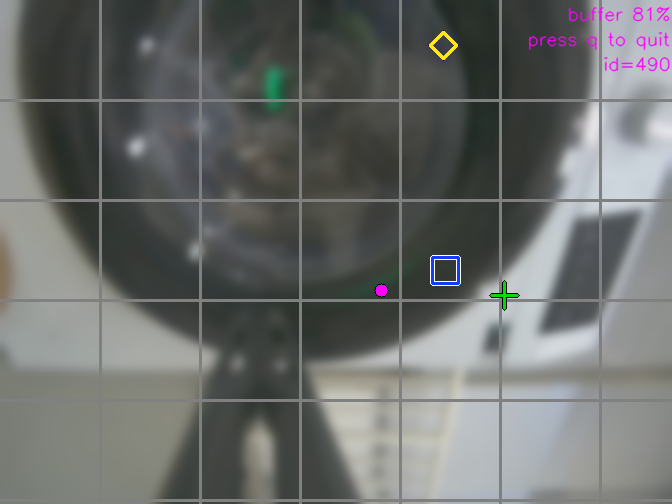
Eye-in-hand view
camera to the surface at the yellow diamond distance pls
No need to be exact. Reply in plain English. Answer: From where the picture was taken, the surface at the yellow diamond is about 323 mm away.
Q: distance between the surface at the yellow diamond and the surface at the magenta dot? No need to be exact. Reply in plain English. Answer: Straight-line distance, the surface at the yellow diamond to the surface at the magenta dot: 221 mm.
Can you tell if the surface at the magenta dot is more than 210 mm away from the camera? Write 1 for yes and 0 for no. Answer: 1
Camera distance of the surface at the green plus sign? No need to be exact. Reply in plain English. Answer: As far as I can tell, the surface at the green plus sign is 432 mm from the camera.
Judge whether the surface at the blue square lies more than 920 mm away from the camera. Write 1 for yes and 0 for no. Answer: 0
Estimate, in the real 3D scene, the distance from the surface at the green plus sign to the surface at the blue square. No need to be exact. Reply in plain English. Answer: Between the surface at the green plus sign and the surface at the blue square, the distance is 92 mm.
